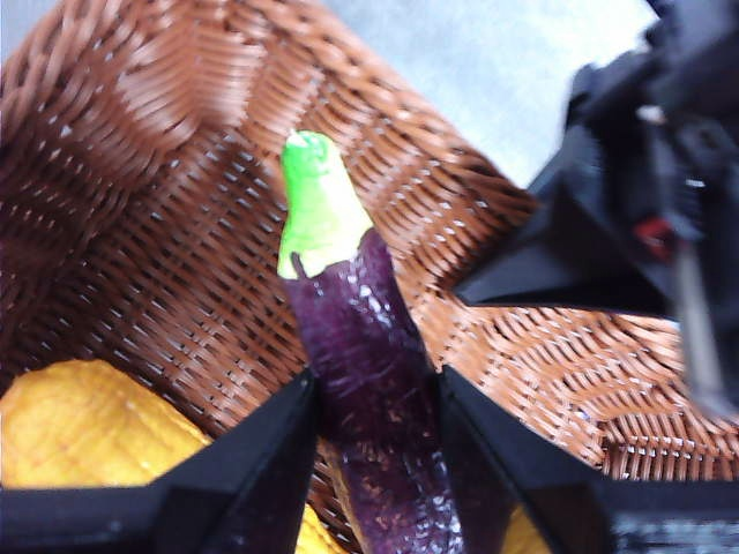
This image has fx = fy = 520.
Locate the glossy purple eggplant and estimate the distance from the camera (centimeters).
(370, 346), 11.6 cm
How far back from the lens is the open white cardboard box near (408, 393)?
Open white cardboard box not visible.
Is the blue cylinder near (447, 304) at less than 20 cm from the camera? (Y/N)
Can't see any blue cylinder.
